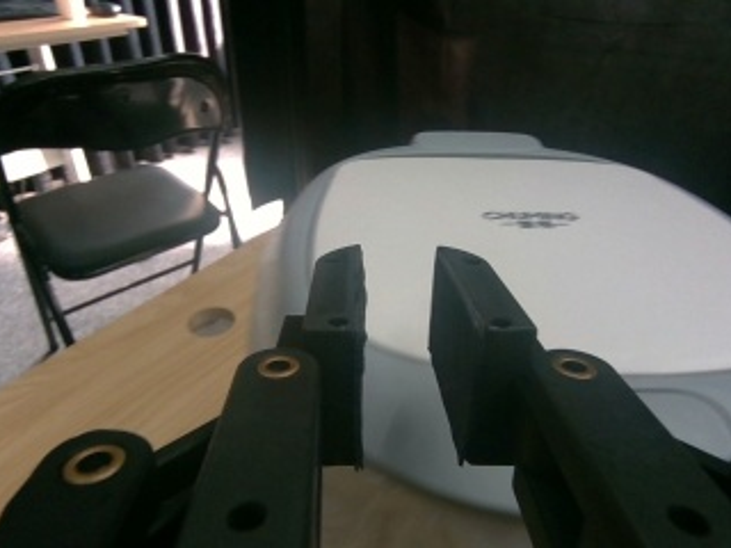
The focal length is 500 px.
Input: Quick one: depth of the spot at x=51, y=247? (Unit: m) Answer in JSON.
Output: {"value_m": 0.922}
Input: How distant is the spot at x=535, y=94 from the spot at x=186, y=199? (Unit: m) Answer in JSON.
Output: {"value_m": 0.853}
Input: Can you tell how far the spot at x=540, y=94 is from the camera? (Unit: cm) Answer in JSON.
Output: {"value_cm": 118.7}
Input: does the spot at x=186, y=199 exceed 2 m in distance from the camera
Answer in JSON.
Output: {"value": false}
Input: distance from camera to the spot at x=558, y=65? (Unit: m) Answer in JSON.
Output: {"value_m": 1.135}
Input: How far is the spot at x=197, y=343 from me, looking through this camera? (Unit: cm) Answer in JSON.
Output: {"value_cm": 49.5}
